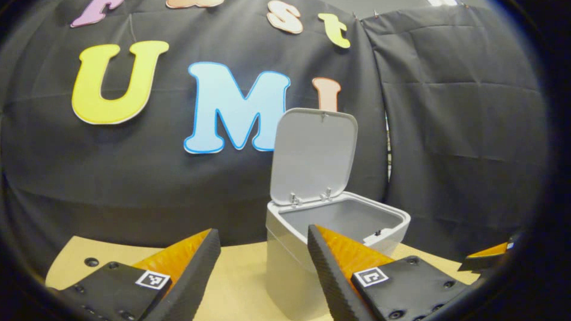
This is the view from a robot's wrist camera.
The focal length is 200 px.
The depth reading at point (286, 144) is 0.335 m.
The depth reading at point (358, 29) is 0.873 m.
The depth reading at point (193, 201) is 0.521 m.
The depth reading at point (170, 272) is 0.069 m.
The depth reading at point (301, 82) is 0.657 m.
